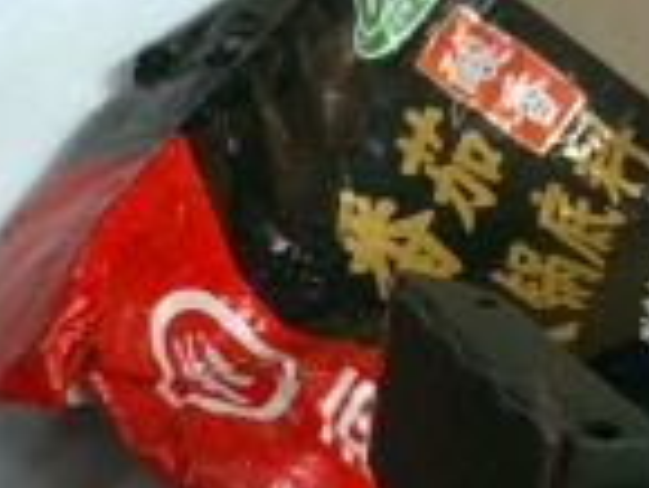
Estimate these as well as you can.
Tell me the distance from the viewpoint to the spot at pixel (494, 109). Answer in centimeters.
20 centimeters
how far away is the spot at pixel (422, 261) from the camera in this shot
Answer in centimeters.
18 centimeters
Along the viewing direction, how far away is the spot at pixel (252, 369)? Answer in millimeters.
142 millimeters
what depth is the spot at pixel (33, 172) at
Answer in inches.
7 inches
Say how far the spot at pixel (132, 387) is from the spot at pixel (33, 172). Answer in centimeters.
6 centimeters
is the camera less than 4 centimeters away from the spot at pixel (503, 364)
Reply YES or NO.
NO
